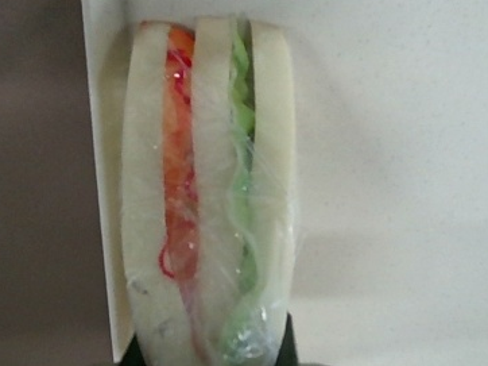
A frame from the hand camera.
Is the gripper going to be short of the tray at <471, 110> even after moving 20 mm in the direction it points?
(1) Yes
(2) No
1
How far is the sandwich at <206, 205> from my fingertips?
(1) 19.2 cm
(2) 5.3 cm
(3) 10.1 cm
2
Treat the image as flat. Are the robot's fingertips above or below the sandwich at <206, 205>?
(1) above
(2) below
2
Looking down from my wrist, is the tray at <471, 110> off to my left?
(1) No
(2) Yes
1
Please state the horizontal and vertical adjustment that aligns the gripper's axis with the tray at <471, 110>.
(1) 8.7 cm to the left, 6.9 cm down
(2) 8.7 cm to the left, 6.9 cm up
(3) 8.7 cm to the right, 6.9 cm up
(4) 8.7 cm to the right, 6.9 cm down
3
